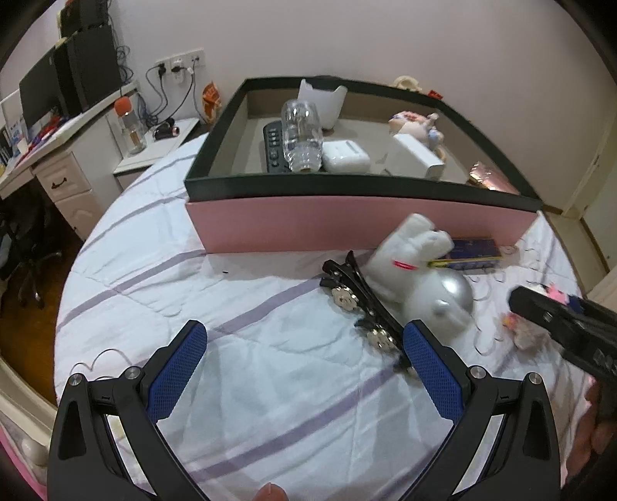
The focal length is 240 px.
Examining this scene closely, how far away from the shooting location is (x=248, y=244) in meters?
0.146

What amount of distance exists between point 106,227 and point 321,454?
9.25 inches

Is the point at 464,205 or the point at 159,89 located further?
the point at 159,89

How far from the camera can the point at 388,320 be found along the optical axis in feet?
0.394

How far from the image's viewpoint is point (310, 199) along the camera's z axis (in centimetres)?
12.0

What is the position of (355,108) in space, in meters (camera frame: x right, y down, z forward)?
(0.072, -0.197, 0.276)

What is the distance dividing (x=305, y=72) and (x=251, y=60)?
24.2 centimetres

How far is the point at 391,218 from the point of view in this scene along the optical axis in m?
0.133

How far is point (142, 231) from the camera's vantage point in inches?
6.22

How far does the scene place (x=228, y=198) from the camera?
0.118m

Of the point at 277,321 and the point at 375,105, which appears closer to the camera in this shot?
the point at 277,321

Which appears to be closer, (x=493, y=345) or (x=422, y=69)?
(x=493, y=345)

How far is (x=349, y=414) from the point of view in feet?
0.319

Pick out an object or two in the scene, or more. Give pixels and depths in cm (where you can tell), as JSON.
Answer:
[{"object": "plush toy", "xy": [408, 247], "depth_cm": 11.2}, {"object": "storage box", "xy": [347, 223], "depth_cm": 13.5}, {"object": "black hair clip", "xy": [355, 300], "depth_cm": 13.0}, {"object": "clear bottle", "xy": [300, 134]}, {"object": "white earbud case", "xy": [346, 156], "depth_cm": 18.4}]

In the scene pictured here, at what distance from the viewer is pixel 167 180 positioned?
0.196m

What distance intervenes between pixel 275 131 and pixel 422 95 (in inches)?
9.22

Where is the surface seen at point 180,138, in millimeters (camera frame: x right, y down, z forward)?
(-501, -473, 801)

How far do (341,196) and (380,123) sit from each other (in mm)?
239
